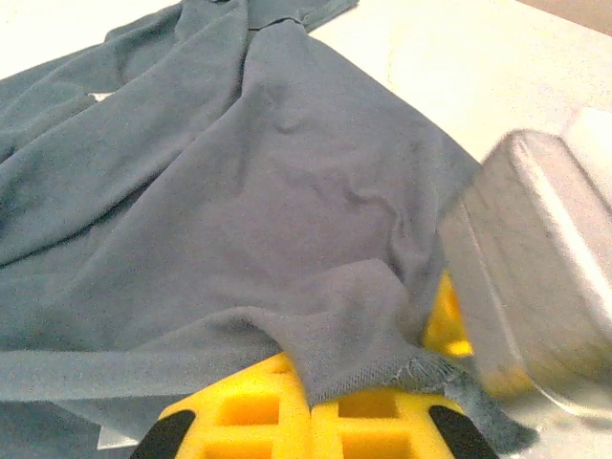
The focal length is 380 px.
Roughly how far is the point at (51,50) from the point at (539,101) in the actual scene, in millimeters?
489
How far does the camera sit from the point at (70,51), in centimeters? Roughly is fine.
37
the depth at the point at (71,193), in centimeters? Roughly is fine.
26
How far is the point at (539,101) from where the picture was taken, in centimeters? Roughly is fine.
37
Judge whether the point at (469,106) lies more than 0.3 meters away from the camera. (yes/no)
yes
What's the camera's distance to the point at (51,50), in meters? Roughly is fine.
0.37
